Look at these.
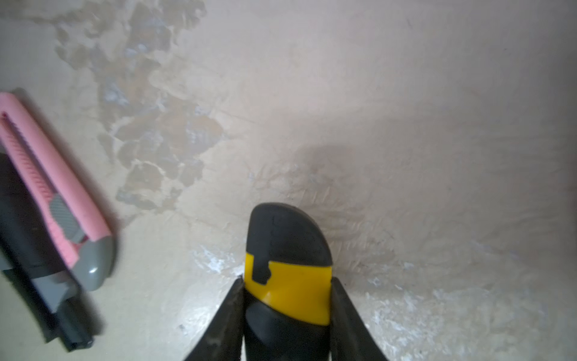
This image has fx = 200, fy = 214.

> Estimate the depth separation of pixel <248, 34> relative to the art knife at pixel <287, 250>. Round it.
About 5 centimetres
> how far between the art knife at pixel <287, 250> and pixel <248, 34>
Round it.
About 13 centimetres
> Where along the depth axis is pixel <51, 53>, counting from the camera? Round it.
About 16 centimetres
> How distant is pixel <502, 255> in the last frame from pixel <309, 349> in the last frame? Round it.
About 12 centimetres
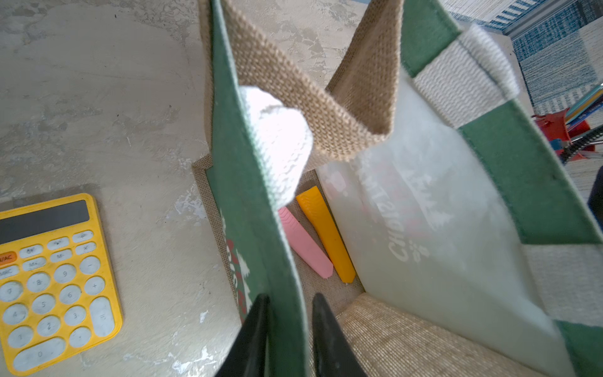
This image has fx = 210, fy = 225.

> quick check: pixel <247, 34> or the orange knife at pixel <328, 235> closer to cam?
Pixel <247, 34>
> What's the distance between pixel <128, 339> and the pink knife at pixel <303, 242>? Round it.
About 21 centimetres
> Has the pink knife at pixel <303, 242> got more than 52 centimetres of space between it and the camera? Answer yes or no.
No
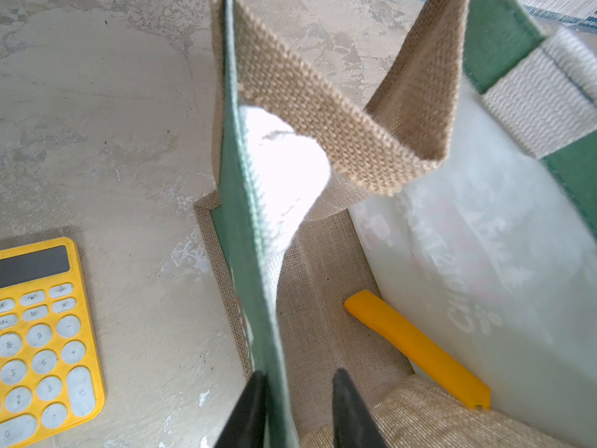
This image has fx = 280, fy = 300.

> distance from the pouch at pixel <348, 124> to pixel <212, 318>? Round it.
About 24 centimetres
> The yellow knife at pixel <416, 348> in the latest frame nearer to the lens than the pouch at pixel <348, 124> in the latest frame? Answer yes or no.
No
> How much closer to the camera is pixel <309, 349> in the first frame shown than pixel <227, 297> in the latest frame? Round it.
20 centimetres
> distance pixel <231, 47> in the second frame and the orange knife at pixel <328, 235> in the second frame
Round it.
About 27 centimetres
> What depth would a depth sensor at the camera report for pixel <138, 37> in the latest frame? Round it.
About 31 centimetres
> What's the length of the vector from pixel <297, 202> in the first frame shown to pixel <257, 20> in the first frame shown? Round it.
About 12 centimetres
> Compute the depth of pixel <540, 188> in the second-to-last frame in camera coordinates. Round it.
About 10 centimetres
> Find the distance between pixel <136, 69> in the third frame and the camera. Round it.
About 30 centimetres
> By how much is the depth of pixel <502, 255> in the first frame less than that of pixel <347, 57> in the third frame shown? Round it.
26 centimetres
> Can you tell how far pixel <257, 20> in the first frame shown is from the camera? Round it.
About 14 centimetres
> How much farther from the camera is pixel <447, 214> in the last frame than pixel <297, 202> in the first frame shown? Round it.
6 centimetres
